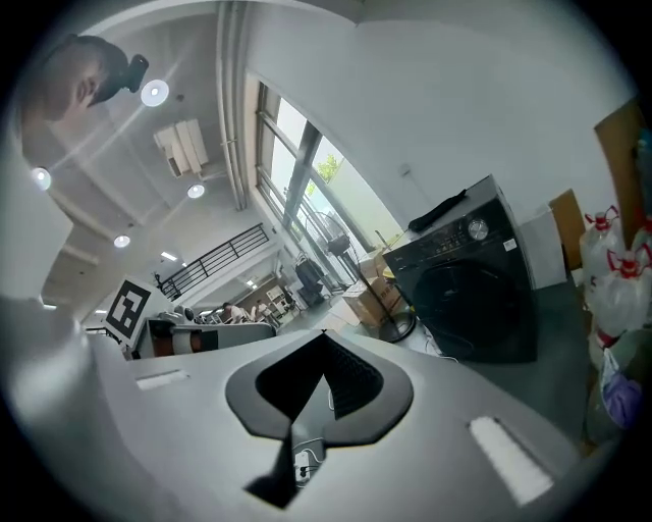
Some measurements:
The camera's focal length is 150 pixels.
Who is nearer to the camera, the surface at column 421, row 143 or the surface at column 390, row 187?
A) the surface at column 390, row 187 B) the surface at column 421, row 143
B) the surface at column 421, row 143
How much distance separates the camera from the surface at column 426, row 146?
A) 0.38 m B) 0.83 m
B) 0.83 m
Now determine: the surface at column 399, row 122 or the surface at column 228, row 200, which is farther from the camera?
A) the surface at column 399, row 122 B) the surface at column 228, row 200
B) the surface at column 228, row 200
